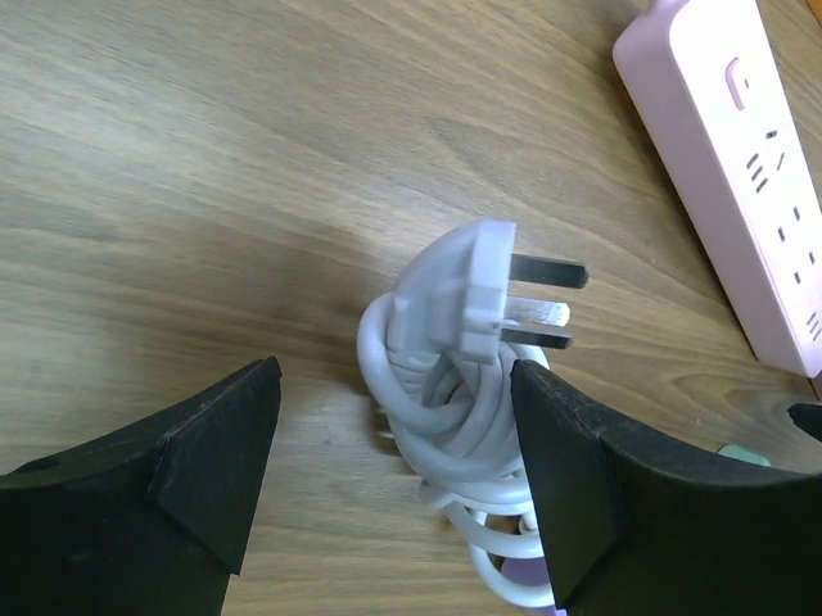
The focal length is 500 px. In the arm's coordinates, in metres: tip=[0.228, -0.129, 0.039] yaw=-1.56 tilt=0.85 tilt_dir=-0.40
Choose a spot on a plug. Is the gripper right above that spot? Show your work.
Plug: at (452, 304)
Going straight down, the gripper lands at: (395, 369)
Offset right in the image: about 0.006 m
Offset up in the image: about 0.022 m
Image right, in the arm's axes = (cos(yaw), sin(yaw)) = (cos(-1.56), sin(-1.56)) = (0.011, -1.000)
Image up, in the arm's axes = (-sin(yaw), cos(yaw)) = (1.000, 0.011)
Move = offset right * image right + offset up * image up = 0.006 * (0.011, -1.000) + 0.022 * (1.000, 0.011) = (0.022, -0.006) m
New position = tip + move = (0.228, -0.129) + (0.022, -0.006) = (0.250, -0.135) m
Length of the move = sqrt(0.022^2 + (-0.006)^2) = 0.023 m
Lined up (within 0.02 m)? 0.023 >= 0.02, so no
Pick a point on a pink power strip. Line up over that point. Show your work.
Pink power strip: at (695, 58)
Going straight down, the gripper lands at: (395, 369)
Offset right in the image: about 0.114 m
Offset up in the image: about 0.103 m
Image right, in the arm's axes = (cos(yaw), sin(yaw)) = (cos(-1.56), sin(-1.56)) = (0.011, -1.000)
Image up, in the arm's axes = (-sin(yaw), cos(yaw)) = (1.000, 0.011)
Move = offset right * image right + offset up * image up = 0.114 * (0.011, -1.000) + 0.103 * (1.000, 0.011) = (0.104, -0.113) m
New position = tip + move = (0.228, -0.129) + (0.104, -0.113) = (0.332, -0.242) m
Length of the move = sqrt(0.104^2 + (-0.113)^2) = 0.154 m
Lined up to begin with (within 0.02 m)? 0.154 >= 0.02, so no
